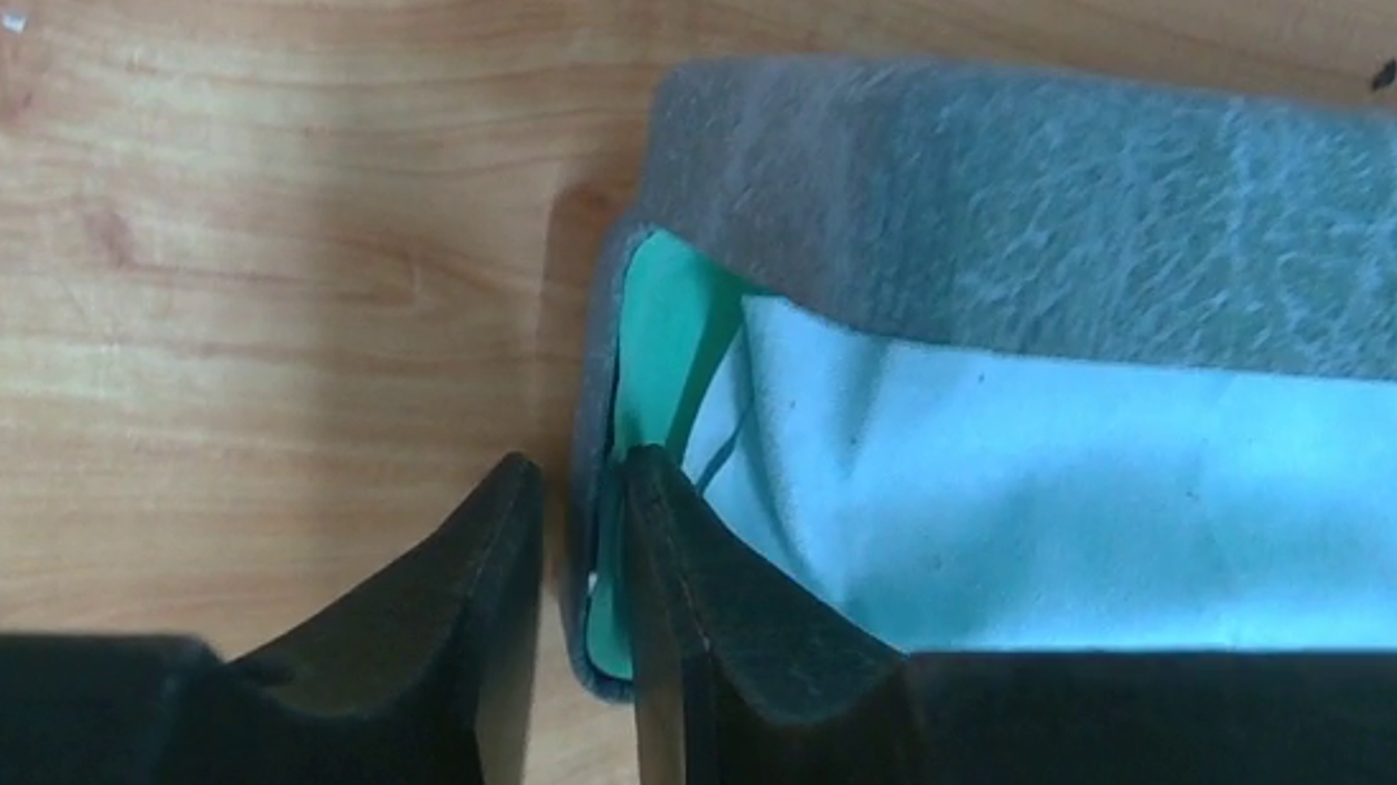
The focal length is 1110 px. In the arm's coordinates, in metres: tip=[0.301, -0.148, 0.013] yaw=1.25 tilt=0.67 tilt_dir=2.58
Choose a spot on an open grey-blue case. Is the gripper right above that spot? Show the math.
Open grey-blue case: at (1115, 189)
Going straight down, the gripper lands at: (577, 463)
Gap right in the image ≈ 0.016 m
Gap up in the image ≈ 0.046 m
Image right, in the arm's axes = (cos(yaw), sin(yaw)) = (cos(1.25), sin(1.25)) = (0.315, 0.949)
Image up, in the arm's axes = (-sin(yaw), cos(yaw)) = (-0.949, 0.315)
Move = gap right · image right + gap up · image up = 0.016 · (0.315, 0.949) + 0.046 · (-0.949, 0.315) = (-0.039, 0.030) m
Goal = tip + move = (0.301, -0.148) + (-0.039, 0.030) = (0.262, -0.118) m
Distance to move = √((-0.039)² + 0.030²) = 0.049 m
Lined up (within 0.02 m)? 0.049 ≥ 0.02, so no
